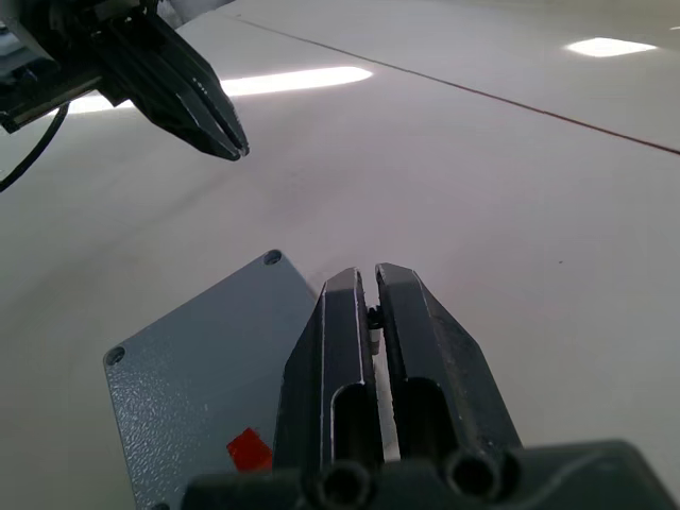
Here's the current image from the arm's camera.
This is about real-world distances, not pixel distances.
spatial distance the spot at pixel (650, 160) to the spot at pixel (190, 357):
24 centimetres
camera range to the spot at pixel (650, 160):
22 centimetres
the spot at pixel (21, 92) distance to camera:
17 centimetres
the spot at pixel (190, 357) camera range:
13 centimetres
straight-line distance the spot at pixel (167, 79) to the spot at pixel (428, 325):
15 centimetres
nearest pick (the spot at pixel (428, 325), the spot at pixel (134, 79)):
the spot at pixel (428, 325)
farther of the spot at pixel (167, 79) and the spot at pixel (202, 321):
the spot at pixel (167, 79)
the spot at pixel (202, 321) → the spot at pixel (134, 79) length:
10 centimetres
